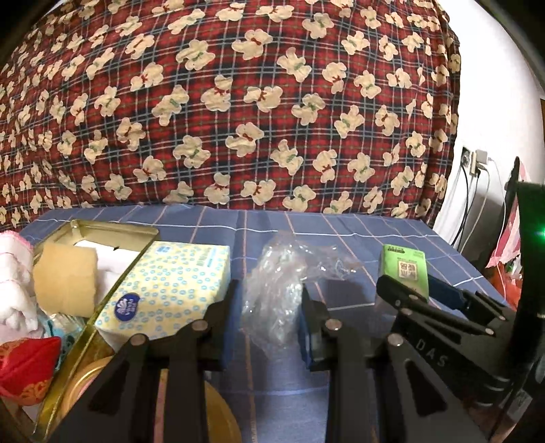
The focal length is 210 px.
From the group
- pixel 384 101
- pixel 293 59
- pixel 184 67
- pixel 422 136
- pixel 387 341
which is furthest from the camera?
pixel 422 136

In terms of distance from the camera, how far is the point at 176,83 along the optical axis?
0.970 feet

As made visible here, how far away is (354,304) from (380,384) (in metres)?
0.19

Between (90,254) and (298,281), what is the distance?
19.1cm

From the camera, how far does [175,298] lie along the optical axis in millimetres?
143

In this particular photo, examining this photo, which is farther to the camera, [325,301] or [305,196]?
[305,196]

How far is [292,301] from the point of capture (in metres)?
0.10

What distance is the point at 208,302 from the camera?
14.6 cm

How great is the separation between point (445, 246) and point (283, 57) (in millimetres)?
575

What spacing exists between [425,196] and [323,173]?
356 mm

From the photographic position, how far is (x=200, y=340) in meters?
0.07

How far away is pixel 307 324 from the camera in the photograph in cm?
7.8

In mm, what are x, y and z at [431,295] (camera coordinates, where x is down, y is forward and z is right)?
(59, 145, 156)

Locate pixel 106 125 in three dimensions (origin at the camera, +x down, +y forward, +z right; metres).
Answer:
(-0.230, 0.301, -0.343)

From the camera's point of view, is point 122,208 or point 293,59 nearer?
point 293,59

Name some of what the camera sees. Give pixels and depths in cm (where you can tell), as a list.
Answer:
- round tin lid (85,385)
- crumpled clear plastic bag (279,293)
- yellow sponge (65,279)
- blue checked bedsheet (341,235): 38.9 cm
- gold tin box (112,235): 25.4 cm
- blue-dotted tissue pack (167,290): 14.8 cm

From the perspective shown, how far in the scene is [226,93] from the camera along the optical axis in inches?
12.95

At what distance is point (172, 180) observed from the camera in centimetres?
40.5
